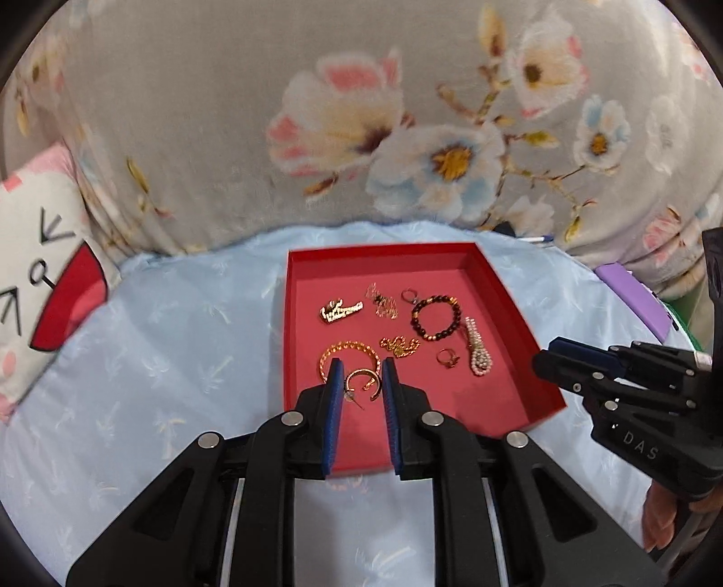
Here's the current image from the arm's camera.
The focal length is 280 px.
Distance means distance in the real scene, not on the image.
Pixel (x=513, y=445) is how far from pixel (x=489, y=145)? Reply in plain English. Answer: It comes to 41.5cm.
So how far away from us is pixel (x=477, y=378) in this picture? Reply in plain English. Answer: Pixel (x=477, y=378) sits about 26.3cm away.
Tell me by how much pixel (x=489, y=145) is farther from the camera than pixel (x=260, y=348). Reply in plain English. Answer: By about 6.3cm.
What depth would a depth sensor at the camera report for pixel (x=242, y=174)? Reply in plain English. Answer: Approximately 34.1cm.
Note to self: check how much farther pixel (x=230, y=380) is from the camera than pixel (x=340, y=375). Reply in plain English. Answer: 14.2cm more distance.
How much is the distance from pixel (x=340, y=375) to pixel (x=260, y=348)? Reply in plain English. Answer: Straight line: 20.2cm.
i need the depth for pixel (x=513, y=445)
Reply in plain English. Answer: Roughly 6.0cm.
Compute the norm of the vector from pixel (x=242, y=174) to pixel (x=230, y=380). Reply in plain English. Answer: Straight line: 27.5cm.
